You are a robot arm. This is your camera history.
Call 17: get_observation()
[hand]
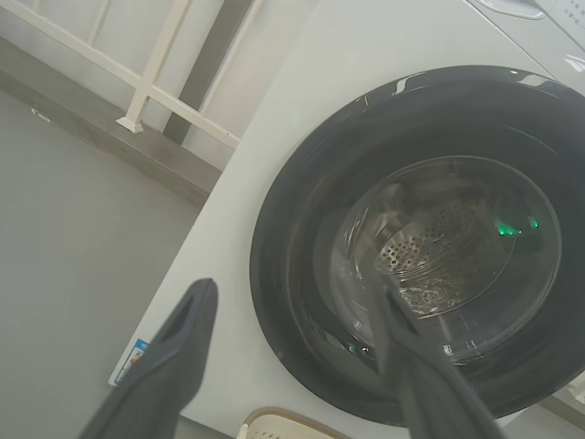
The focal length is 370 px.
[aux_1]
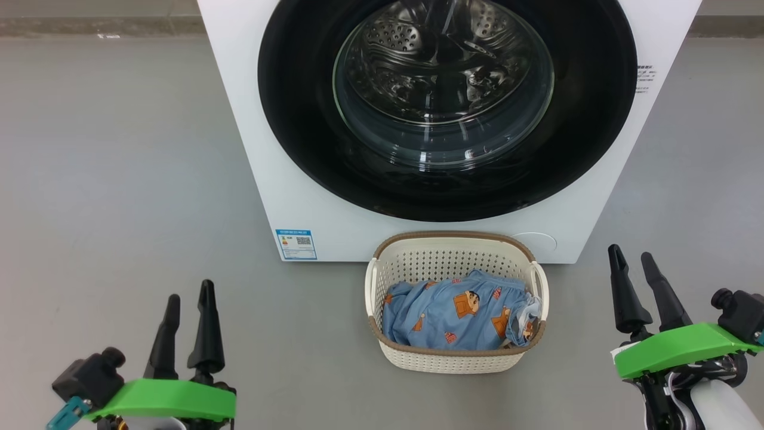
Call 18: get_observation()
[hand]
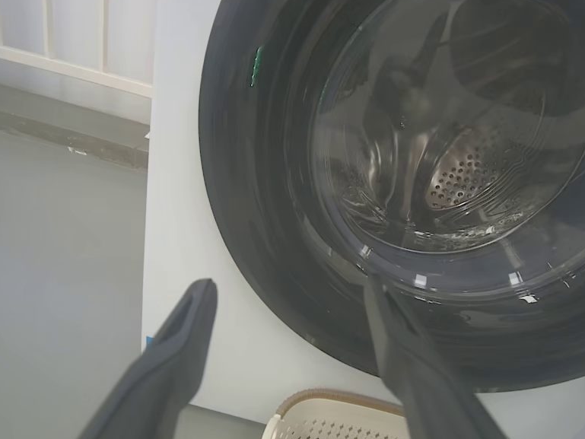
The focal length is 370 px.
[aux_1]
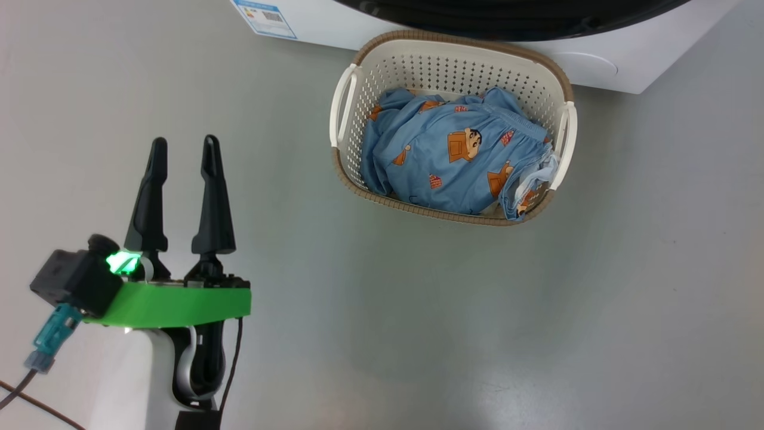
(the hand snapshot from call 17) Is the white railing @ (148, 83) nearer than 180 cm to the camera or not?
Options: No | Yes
Yes
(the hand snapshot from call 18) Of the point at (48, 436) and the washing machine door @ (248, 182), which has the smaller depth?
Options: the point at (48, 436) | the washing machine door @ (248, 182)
the washing machine door @ (248, 182)
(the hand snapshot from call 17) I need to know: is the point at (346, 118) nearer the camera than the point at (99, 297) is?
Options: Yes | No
Yes
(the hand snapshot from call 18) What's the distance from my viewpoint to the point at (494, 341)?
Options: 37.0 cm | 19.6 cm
37.0 cm
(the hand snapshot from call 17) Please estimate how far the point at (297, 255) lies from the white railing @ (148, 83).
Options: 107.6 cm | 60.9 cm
107.6 cm
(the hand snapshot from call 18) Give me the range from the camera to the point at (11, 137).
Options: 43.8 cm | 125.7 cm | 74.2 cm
125.7 cm
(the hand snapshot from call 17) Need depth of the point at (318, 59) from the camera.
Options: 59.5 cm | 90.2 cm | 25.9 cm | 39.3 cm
39.3 cm
